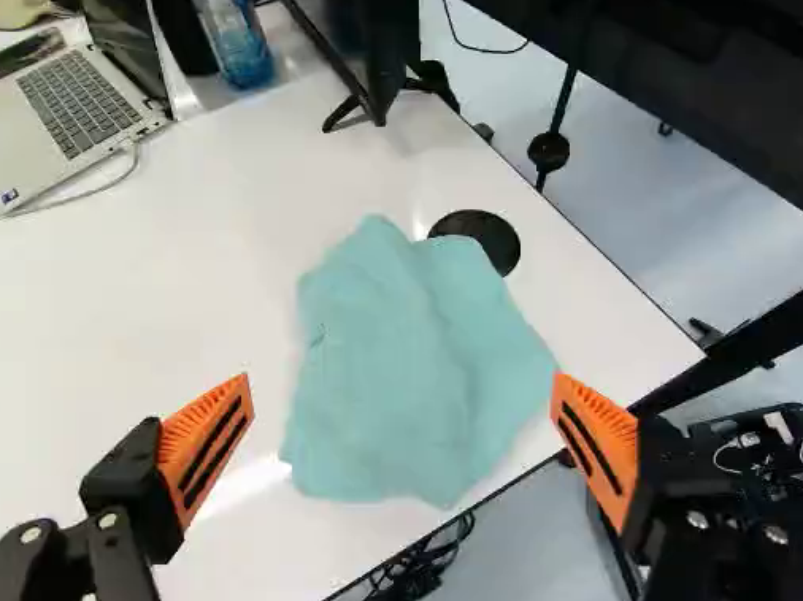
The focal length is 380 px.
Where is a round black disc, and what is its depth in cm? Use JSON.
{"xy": [499, 238], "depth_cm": 36.1}
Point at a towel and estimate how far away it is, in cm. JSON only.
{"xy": [424, 371], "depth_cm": 26.0}
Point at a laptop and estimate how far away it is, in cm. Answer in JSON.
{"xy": [83, 103], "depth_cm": 52.8}
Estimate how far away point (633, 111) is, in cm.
157.9
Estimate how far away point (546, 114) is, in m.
1.583
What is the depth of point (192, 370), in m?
0.315
